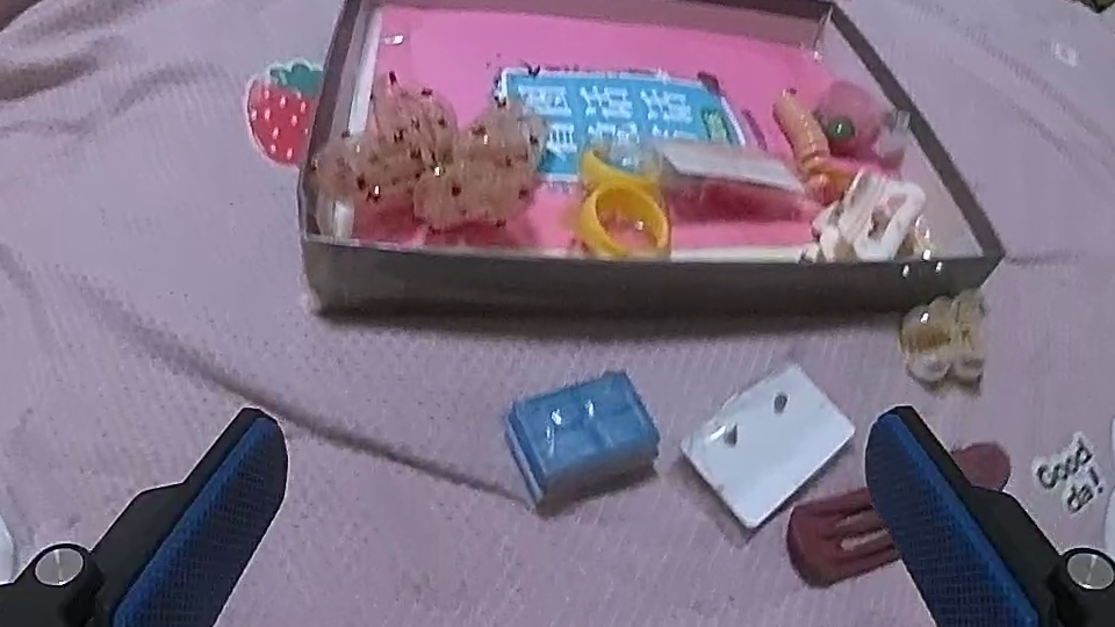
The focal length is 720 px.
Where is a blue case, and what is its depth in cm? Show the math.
Pixel: (583, 438)
Edge pixels: (516, 464), (649, 412)
Size in pixels = sqrt((649 - 516)^2 + (464 - 412)^2) = 143 px
Actual size ≈ 4.6 cm
Depth = focal length * actual size / size in pixels = 720 * 4.6 / 143 = 23.2 cm
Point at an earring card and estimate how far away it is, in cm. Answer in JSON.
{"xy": [769, 442], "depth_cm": 24.1}
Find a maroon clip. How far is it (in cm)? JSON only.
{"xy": [850, 534], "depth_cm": 23.0}
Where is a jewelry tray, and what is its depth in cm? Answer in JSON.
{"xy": [642, 287], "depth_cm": 26.0}
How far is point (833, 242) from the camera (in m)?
0.310
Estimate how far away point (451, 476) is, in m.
0.222
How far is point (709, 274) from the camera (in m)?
0.260
